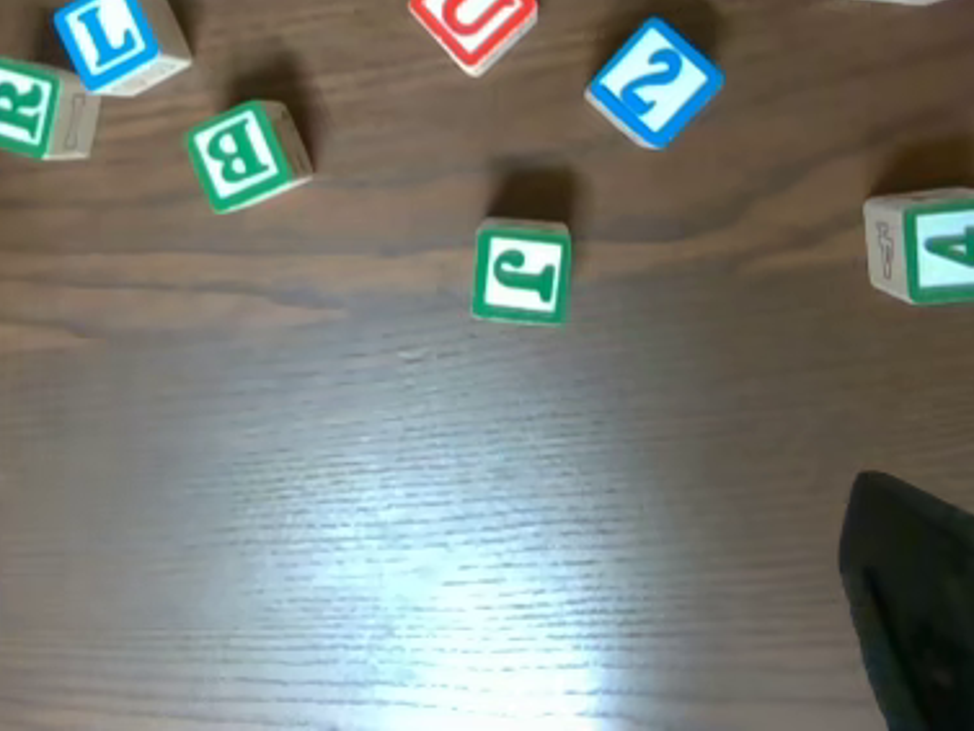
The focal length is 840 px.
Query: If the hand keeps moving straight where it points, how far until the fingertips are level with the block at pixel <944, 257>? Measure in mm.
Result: Approximately 157 mm
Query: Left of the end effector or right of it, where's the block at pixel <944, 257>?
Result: Right
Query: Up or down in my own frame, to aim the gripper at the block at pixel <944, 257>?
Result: Down
